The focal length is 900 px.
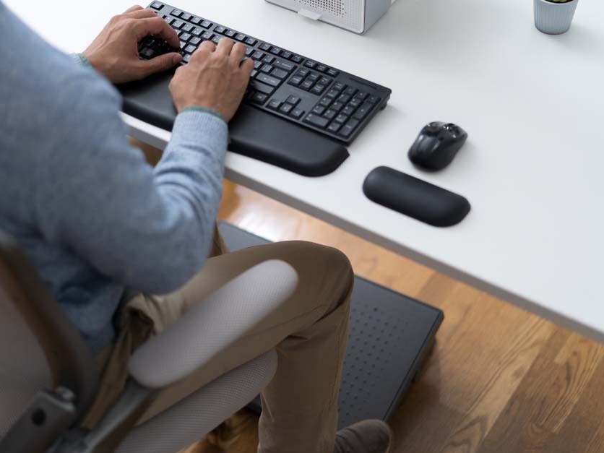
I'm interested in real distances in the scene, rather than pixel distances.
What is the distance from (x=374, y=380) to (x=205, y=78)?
77 cm

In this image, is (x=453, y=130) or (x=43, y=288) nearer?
(x=43, y=288)

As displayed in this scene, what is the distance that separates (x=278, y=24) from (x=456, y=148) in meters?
0.38

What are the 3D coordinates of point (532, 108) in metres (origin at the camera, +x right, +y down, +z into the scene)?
(0.30, -0.15, 1.19)

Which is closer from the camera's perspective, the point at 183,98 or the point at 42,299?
the point at 42,299

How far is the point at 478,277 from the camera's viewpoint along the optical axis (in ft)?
3.20

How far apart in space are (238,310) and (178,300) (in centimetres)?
15

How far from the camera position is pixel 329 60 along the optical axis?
1259 mm

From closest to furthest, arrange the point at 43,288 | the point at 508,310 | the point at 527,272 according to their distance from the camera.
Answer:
the point at 43,288, the point at 527,272, the point at 508,310

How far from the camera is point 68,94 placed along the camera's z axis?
30.8 inches

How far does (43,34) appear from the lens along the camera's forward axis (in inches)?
51.1

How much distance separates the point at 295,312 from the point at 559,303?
0.33m

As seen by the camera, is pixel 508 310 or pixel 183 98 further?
pixel 508 310

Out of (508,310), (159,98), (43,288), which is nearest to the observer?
(43,288)

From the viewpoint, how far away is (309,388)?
1267mm

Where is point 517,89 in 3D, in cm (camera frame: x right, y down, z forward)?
(29, -18, 122)

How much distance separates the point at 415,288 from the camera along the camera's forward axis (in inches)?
75.1

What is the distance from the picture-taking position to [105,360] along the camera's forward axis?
987 mm

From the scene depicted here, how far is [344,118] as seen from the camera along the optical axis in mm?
1131

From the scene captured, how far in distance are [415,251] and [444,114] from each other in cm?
25

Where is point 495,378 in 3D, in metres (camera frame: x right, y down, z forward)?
(0.37, 0.29, 1.76)

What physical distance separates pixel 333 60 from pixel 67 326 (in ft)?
1.92

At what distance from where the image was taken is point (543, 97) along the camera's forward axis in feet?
3.95
